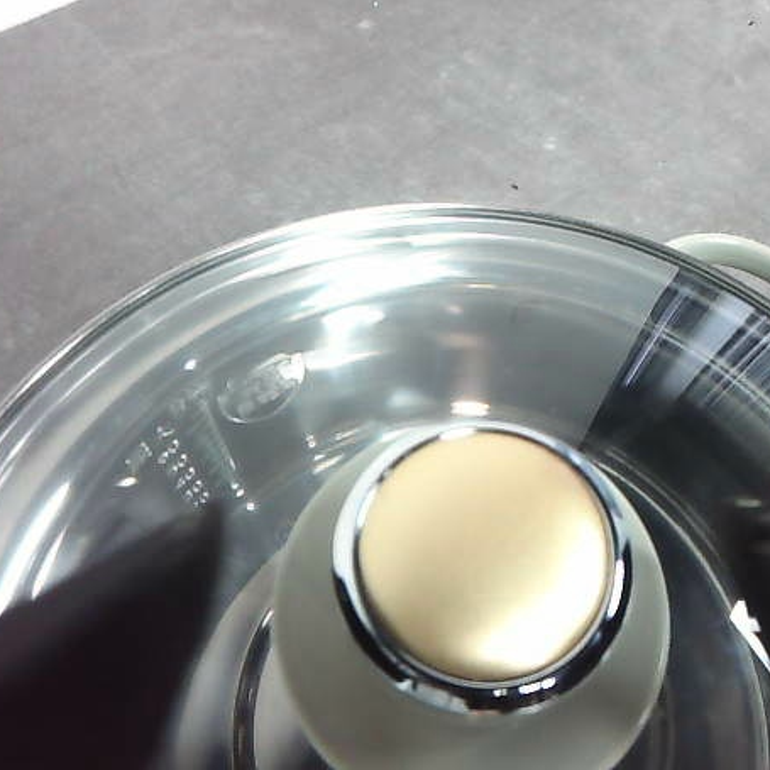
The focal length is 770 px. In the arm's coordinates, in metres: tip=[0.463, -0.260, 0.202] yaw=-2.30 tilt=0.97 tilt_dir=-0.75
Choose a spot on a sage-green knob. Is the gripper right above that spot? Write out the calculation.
Sage-green knob: at (481, 576)
Going straight down, the gripper lands at: (475, 520)
Error right in the image ~ 0.000 m
Error up in the image ~ -0.013 m
Image right, in the arm's axes = (cos(yaw), sin(yaw)) = (cos(-2.30), sin(-2.30)) = (-0.666, -0.746)
Image up, in the arm's axes = (-sin(yaw), cos(yaw)) = (0.746, -0.666)
Move = error right * image right + error up * image up = 0.000 * (-0.666, -0.746) + (-0.013) * (0.746, -0.666) = (-0.010, 0.009) m
Target = tip + move = (0.463, -0.260) + (-0.010, 0.009) = (0.453, -0.251) m
Length of the move = sqrt((-0.010)**2 + 0.009**2) = 0.013 m
Lined up (within 0.02 m)? 0.013 < 0.02, so yes
